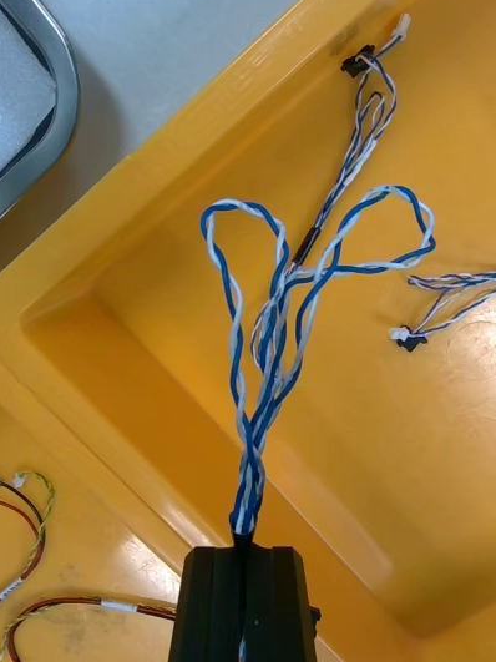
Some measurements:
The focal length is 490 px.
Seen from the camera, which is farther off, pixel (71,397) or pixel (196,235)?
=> pixel (196,235)
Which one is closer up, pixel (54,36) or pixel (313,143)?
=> pixel (54,36)
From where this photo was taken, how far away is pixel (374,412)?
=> approx. 26.2 centimeters
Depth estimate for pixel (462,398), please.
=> approx. 25.6 centimeters
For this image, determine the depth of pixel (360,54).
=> approx. 19.8 centimeters
